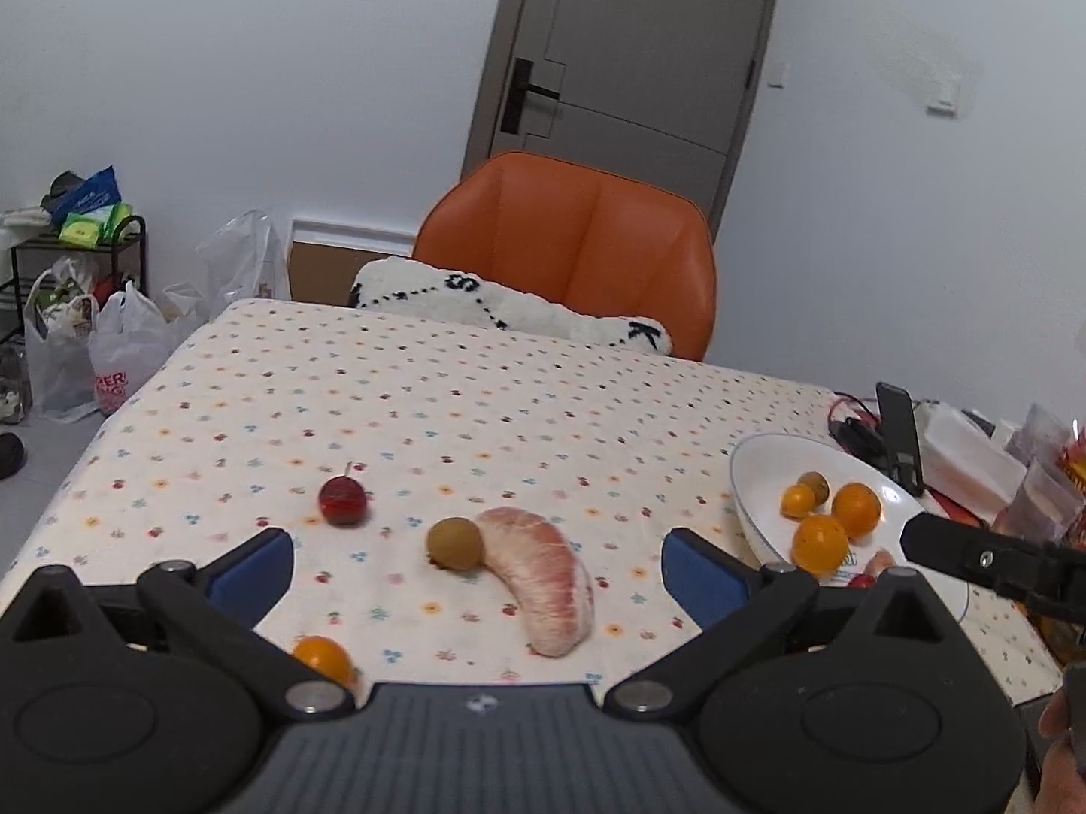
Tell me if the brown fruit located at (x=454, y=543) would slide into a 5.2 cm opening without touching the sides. Yes
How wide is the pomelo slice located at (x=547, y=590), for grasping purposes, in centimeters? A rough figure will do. I'd estimate 4 cm.
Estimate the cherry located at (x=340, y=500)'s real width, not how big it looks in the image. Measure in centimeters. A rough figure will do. roughly 3 cm
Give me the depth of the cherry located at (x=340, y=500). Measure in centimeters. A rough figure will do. Approximately 27 cm.
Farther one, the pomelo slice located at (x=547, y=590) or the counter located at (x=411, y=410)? The counter.
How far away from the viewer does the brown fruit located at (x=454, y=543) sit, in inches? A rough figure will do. Its depth is about 10 in.
